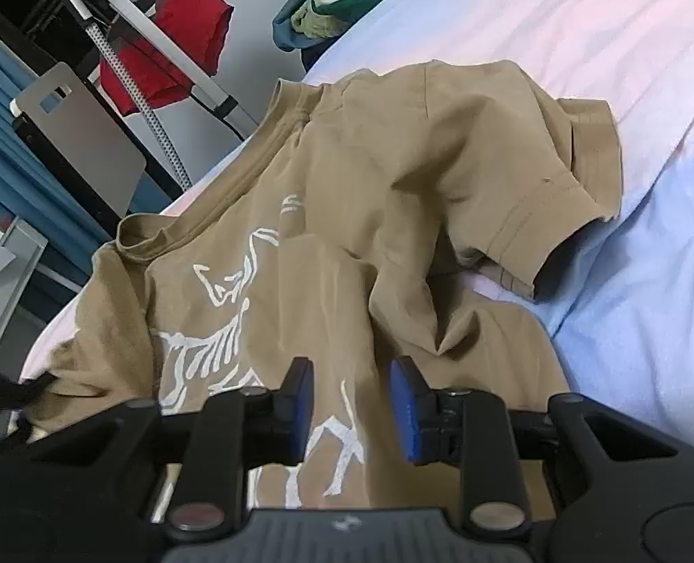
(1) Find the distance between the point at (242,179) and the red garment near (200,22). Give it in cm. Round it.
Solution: About 89 centimeters.
